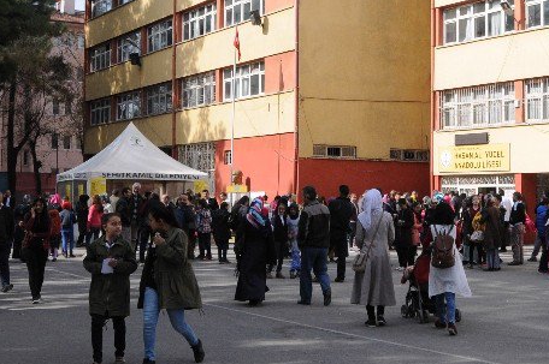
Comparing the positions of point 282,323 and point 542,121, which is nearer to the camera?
point 282,323

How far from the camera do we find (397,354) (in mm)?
10676

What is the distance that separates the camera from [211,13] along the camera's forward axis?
151 feet

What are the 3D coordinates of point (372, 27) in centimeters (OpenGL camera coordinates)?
(376, 596, -3904)

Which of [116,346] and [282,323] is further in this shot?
[282,323]

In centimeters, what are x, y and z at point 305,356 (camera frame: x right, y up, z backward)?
(33, -181, -1075)

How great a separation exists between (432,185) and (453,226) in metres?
24.2

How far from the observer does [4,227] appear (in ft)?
58.3

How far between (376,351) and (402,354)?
386 mm

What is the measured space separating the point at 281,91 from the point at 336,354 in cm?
2880

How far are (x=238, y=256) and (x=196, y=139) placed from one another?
3088 centimetres

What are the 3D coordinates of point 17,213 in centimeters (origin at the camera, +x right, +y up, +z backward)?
(-600, -72, -2477)

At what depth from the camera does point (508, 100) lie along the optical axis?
111 ft

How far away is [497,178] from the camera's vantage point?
34.4m

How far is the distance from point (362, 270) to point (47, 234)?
5.25 meters

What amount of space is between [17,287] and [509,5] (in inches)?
799

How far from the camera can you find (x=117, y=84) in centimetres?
5642

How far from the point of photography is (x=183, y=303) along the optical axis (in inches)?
405

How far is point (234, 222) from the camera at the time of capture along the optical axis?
23.0 meters

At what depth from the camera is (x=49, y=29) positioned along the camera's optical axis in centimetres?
4002

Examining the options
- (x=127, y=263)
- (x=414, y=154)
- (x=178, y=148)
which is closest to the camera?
(x=127, y=263)

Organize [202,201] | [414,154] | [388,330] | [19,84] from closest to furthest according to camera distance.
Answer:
[388,330], [202,201], [414,154], [19,84]

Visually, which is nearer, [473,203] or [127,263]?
[127,263]
